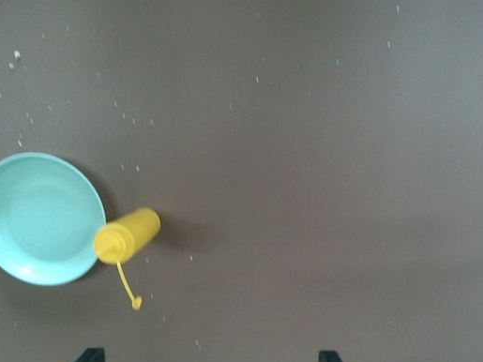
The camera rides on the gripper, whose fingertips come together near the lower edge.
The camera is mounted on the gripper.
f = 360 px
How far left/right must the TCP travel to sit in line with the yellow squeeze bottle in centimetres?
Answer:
12.1 centimetres left
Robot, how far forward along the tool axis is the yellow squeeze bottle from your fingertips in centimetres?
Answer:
roughly 25.8 centimetres
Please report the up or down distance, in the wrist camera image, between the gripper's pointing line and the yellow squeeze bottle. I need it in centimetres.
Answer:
1.9 centimetres up
